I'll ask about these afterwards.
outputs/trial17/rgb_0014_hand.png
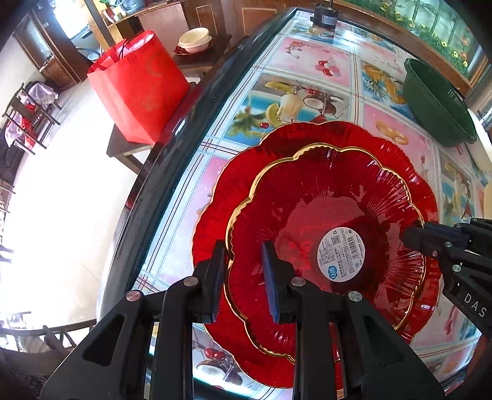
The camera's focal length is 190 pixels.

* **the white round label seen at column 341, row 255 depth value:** 0.13 m.
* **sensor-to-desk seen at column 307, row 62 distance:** 0.22 m.
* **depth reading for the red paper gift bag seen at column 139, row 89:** 0.35 m.
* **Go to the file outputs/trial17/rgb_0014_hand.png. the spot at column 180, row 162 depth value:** 0.18 m.
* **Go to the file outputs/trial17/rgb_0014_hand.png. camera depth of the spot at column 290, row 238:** 0.14 m.
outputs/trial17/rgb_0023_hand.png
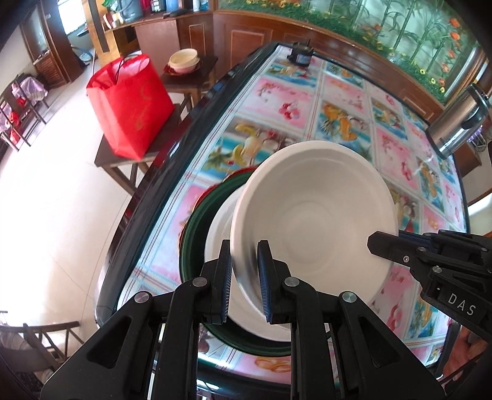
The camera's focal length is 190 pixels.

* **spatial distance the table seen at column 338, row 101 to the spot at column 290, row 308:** 0.44 m.
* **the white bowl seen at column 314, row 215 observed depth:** 0.16 m.
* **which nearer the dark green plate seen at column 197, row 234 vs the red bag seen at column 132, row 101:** The dark green plate.
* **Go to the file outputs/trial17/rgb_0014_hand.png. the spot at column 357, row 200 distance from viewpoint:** 0.14 m.
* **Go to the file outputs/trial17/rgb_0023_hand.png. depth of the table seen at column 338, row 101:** 0.35 m.
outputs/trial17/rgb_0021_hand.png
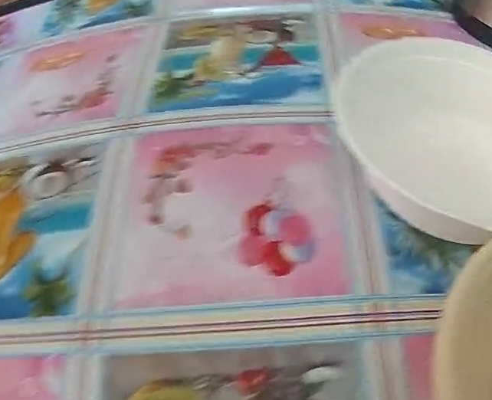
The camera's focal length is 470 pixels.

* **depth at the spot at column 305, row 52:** 0.36 m.
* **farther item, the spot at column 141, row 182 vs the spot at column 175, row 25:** The spot at column 175, row 25.
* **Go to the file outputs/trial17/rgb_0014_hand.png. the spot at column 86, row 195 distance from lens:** 1.03 m.
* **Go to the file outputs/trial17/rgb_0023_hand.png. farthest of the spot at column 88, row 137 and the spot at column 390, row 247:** The spot at column 88, row 137.
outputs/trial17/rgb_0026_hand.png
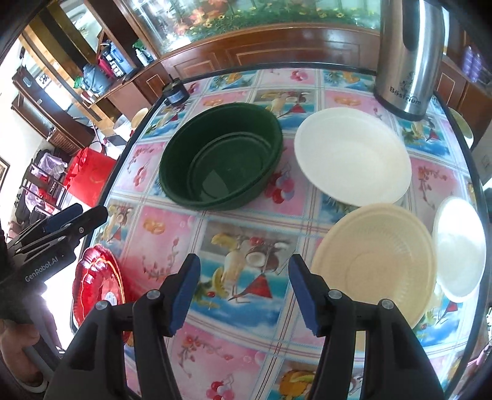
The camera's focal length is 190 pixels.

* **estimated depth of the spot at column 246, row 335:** 0.19 m.
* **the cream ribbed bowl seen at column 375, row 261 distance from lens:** 0.18 m.
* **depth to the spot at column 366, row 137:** 0.22 m.
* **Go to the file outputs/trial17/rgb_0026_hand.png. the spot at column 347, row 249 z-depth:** 0.18 m.
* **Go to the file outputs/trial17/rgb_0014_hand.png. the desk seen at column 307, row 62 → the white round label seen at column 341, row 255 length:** 0.27 m.
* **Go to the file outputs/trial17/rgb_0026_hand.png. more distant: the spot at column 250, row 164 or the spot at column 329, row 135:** The spot at column 250, row 164.
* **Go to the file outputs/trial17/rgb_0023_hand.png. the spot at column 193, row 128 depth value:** 0.29 m.
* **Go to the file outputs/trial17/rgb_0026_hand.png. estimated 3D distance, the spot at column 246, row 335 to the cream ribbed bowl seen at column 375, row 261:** 0.17 m.
